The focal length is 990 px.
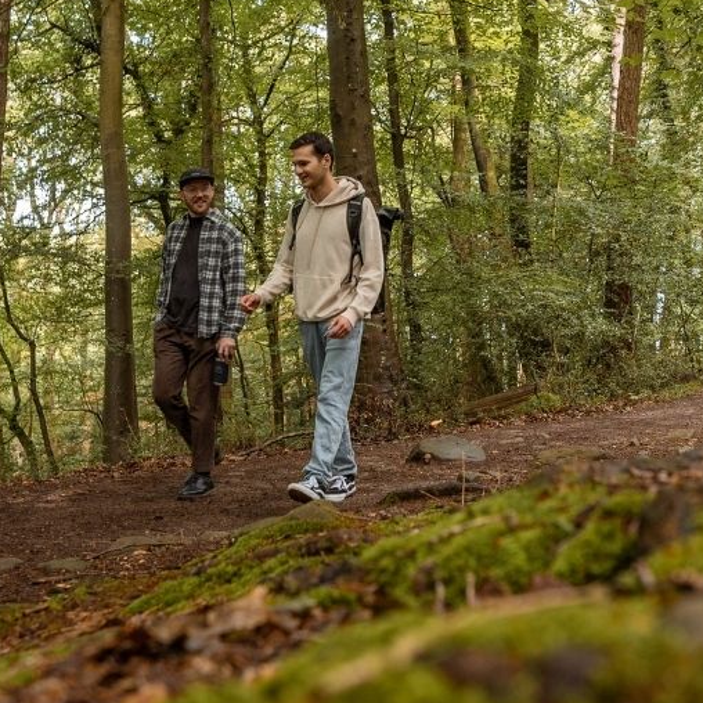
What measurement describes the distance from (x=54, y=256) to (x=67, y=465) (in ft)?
28.7

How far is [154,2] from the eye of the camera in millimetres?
16477

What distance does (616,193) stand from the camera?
15700 mm

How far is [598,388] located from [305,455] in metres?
6.03

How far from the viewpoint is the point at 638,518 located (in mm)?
2504

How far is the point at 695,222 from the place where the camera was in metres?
16.9

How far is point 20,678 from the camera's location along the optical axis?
2504mm

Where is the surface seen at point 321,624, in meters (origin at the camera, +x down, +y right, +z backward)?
(0.63, -0.06, -2.41)

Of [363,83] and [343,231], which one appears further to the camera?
[363,83]

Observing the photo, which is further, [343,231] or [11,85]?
[11,85]

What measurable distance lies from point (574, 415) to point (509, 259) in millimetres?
2857

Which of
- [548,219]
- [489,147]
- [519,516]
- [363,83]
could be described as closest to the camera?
[519,516]

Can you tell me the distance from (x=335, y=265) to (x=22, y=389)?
28212 millimetres

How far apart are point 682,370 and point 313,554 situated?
45.9 ft

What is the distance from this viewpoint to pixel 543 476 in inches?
125

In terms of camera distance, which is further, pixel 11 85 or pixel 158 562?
pixel 11 85

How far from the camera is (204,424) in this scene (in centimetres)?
837

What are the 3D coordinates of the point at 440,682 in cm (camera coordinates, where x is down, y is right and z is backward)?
(45, 13, -144)

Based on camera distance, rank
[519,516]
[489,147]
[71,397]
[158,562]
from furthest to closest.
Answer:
[71,397], [489,147], [158,562], [519,516]

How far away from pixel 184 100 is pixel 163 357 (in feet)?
33.1

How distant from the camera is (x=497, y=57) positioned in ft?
45.7

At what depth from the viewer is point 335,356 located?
6.79 m

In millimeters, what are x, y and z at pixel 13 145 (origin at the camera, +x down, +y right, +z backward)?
(-3548, -5782, -16898)
